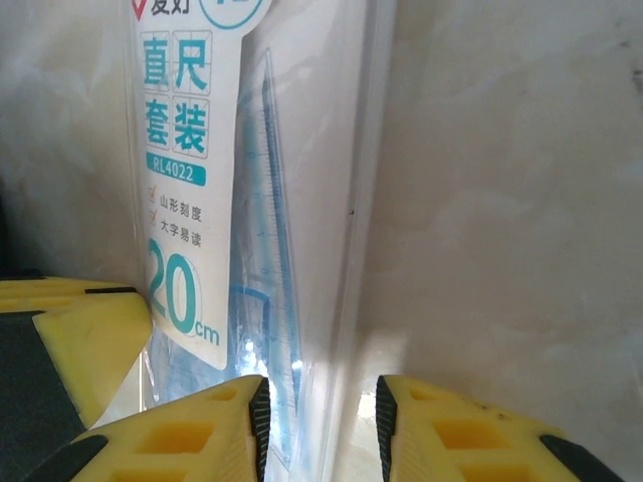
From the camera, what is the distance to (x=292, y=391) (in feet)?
0.385

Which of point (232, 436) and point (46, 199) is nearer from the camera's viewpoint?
point (232, 436)

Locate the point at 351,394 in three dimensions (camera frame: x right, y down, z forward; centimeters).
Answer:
(0.8, 4.0, 10.7)

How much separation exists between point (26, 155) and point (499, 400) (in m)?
0.191

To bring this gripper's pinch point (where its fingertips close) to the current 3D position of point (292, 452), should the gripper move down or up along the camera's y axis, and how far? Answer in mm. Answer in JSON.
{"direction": "down", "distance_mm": 30}

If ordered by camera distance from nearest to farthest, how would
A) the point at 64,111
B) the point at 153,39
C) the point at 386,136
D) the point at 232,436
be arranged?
1. the point at 232,436
2. the point at 386,136
3. the point at 153,39
4. the point at 64,111

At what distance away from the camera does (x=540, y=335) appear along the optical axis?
80 mm

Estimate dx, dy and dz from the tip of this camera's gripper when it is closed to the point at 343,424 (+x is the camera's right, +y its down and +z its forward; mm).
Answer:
(5, 15, 18)

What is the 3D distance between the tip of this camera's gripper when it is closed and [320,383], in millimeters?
19

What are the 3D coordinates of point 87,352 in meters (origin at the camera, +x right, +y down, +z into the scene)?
(-0.066, 0.030, 0.110)

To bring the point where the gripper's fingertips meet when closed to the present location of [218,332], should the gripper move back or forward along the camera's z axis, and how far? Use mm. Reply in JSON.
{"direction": "forward", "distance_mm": 30}

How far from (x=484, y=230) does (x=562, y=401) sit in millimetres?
39

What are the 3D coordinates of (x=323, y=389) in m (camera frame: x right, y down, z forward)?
(0.000, 0.041, 0.112)

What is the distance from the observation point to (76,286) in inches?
5.40

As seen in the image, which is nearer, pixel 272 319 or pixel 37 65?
pixel 272 319

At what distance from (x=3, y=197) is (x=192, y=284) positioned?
0.123m

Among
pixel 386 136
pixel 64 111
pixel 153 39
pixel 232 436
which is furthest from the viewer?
pixel 64 111

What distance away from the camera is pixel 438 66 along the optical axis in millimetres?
79

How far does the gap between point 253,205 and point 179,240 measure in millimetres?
32

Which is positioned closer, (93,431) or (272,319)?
(93,431)

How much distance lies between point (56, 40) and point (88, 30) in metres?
0.019

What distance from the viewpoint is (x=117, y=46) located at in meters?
0.121

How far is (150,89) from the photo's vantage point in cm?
11.8

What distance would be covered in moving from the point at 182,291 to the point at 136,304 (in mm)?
19

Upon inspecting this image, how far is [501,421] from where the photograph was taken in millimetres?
68

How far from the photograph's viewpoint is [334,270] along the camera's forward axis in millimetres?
101

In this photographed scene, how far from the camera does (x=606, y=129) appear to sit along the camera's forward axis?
68mm
